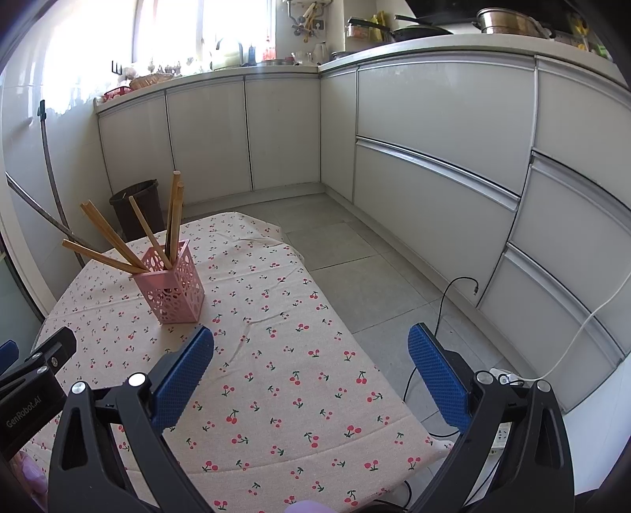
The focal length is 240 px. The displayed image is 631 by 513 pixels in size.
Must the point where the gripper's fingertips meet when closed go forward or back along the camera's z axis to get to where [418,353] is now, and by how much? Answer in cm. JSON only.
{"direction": "back", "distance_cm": 3.1}

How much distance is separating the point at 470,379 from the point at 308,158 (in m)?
1.38

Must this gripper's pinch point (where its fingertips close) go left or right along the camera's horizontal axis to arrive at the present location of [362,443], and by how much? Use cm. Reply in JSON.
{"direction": "right", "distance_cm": 5.0}

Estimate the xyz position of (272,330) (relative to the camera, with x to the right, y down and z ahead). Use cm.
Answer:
(-5.2, 9.4, 31.8)

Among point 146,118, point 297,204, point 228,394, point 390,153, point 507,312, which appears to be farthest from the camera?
point 297,204

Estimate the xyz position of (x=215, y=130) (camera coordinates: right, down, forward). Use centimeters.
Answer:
(-47.7, -65.2, 102.4)

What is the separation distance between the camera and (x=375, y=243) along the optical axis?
99.7 cm

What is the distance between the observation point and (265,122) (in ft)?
3.59

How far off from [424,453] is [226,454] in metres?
0.20

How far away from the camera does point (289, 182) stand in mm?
1344

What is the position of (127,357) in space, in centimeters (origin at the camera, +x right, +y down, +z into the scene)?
(-26.8, 14.1, 25.9)

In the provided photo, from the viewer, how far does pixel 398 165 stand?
744mm

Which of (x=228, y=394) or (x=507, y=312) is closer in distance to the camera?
(x=228, y=394)

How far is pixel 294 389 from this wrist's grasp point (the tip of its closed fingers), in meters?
0.16

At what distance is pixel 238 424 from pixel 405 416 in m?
0.18

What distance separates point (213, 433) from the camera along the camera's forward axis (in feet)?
0.64

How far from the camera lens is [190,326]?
0.32m

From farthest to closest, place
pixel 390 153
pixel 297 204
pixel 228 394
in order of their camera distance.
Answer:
pixel 297 204 > pixel 390 153 > pixel 228 394

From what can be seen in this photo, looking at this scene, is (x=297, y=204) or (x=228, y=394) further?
(x=297, y=204)

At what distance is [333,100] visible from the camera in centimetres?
99.6

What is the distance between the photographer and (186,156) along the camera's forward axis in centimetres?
103.7

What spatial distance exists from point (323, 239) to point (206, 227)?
557 millimetres

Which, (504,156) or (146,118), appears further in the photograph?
(146,118)

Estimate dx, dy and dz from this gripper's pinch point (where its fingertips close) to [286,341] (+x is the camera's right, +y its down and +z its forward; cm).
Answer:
(-3.3, 6.8, 17.5)

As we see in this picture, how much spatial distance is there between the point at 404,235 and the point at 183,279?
733 millimetres

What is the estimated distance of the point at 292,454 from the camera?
0.18 metres

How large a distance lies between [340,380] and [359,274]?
597 millimetres
